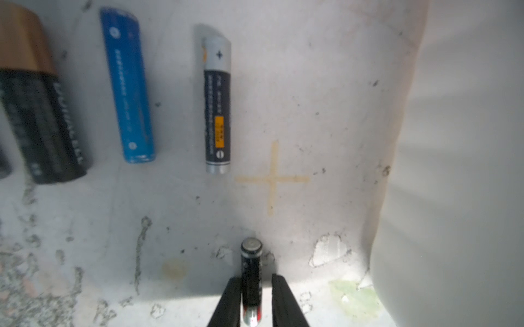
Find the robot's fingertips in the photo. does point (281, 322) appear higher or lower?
Lower

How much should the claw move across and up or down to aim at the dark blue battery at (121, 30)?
Left: 40 millimeters / up: 98 millimeters

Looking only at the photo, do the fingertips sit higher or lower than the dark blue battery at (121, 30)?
Lower

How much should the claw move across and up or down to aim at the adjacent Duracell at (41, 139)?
Left: 67 millimeters / up: 71 millimeters

